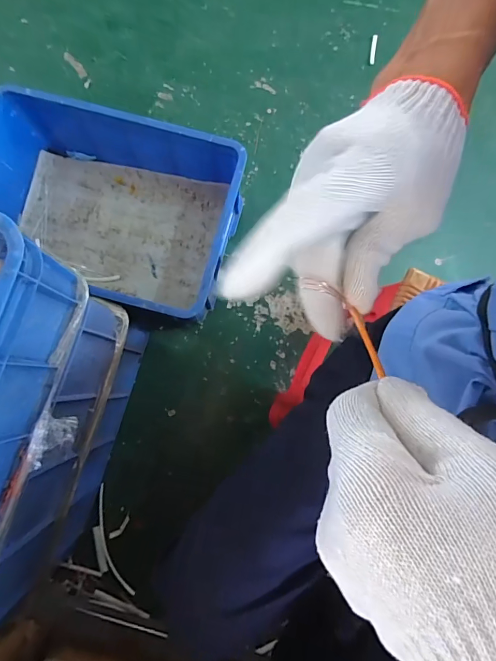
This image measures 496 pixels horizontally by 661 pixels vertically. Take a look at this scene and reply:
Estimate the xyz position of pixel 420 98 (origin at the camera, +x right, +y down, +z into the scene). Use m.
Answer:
(0.093, -0.126, 0.210)

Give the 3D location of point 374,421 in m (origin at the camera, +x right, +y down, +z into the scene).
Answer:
(0.054, 0.039, 0.176)

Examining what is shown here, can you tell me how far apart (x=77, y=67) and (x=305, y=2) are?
83.4 cm

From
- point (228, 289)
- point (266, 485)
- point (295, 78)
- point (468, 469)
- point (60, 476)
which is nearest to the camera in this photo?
point (468, 469)

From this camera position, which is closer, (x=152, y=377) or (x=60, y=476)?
(x=60, y=476)

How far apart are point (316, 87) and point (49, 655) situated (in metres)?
1.581

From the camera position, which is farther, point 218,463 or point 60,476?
point 218,463

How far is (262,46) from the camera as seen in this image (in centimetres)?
126.5

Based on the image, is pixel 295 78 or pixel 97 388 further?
pixel 295 78

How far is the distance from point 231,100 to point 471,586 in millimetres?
1345

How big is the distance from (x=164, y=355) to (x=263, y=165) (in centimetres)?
62.9

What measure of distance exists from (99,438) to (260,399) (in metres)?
0.395

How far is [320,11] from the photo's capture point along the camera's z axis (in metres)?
1.387

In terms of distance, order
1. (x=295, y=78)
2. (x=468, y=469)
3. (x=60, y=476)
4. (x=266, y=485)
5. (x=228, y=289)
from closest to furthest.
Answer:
(x=468, y=469) → (x=228, y=289) → (x=266, y=485) → (x=60, y=476) → (x=295, y=78)

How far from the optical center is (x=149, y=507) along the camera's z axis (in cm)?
102.7

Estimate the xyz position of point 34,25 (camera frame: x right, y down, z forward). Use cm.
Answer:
(-73.6, -105.5, 130.6)

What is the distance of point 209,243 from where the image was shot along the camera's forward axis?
43.29 inches

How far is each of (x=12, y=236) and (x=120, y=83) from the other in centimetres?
109.1

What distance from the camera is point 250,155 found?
115.9cm

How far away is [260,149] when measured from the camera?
3.851ft

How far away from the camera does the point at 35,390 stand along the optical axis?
55.4 cm

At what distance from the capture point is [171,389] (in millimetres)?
1052

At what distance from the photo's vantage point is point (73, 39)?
126.3 cm
